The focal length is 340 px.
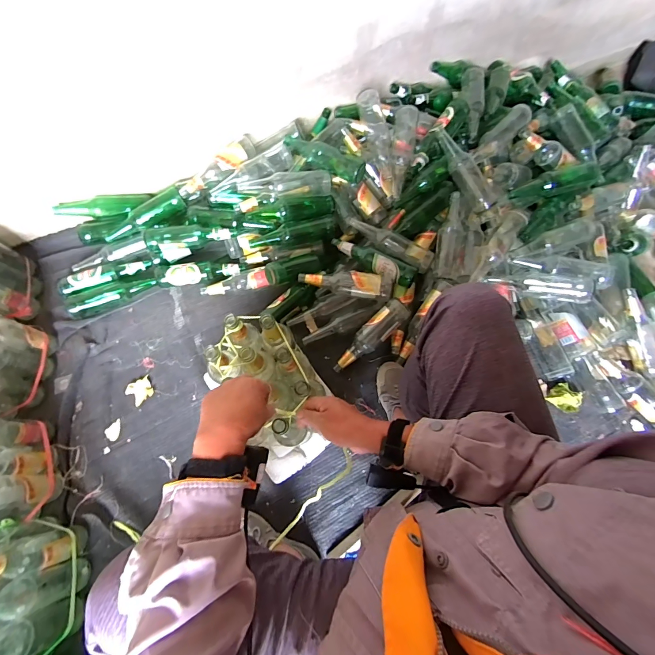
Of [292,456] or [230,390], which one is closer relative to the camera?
[230,390]

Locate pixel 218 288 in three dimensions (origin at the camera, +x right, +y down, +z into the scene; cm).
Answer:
(-33.0, -11.9, 102.1)

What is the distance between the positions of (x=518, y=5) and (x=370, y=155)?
688mm

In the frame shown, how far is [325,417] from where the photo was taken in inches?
20.61

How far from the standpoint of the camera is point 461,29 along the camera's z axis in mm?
1048

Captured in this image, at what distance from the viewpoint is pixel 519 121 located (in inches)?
39.32

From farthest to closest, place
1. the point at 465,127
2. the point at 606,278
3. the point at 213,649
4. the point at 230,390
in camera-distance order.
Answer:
the point at 465,127, the point at 606,278, the point at 230,390, the point at 213,649

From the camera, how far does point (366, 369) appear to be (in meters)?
0.975

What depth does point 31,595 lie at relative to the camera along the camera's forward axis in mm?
674

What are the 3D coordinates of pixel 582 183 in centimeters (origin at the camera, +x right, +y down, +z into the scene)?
(75.9, -42.8, 99.7)

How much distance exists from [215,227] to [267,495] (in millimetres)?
797

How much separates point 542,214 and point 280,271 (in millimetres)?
774

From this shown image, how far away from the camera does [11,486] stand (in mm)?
761

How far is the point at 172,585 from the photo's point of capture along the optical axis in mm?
323

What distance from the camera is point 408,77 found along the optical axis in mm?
1108

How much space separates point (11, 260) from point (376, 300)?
1152 millimetres

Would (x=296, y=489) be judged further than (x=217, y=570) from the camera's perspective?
Yes

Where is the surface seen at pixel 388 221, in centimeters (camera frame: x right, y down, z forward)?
(20.3, -35.3, 111.9)

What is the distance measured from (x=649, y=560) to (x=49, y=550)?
103.0 centimetres

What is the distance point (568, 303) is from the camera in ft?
3.154

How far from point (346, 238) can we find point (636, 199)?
36.82 inches

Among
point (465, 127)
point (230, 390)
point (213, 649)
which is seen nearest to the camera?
point (213, 649)

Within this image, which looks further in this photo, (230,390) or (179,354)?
(179,354)
